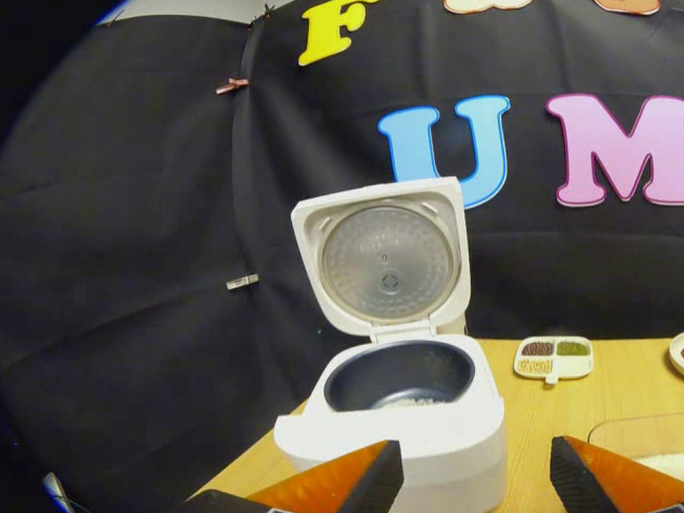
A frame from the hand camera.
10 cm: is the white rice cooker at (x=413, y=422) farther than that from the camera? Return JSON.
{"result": true}

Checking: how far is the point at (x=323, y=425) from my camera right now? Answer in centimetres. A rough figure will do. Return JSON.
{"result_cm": 27}

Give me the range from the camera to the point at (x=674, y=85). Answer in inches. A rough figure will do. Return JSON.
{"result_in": 14}

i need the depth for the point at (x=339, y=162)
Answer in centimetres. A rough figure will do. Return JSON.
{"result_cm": 88}

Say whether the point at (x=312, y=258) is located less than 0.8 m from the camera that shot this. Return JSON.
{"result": true}

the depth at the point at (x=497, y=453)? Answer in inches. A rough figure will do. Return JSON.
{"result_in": 8}

